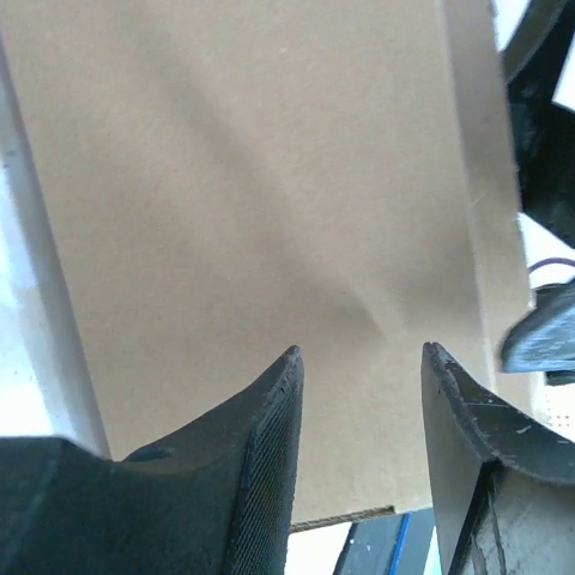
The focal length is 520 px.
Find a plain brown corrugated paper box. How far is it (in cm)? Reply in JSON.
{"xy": [270, 137], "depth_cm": 15.9}
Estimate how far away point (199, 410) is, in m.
0.17
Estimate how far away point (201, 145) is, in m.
0.16
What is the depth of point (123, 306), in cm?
16.8
